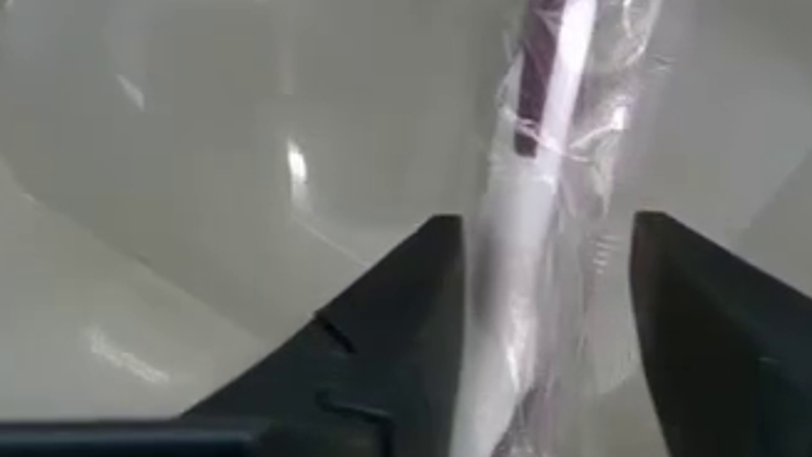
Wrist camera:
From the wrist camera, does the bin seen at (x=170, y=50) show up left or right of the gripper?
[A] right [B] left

B

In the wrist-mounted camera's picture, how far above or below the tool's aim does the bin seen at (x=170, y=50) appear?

0.8 inches up

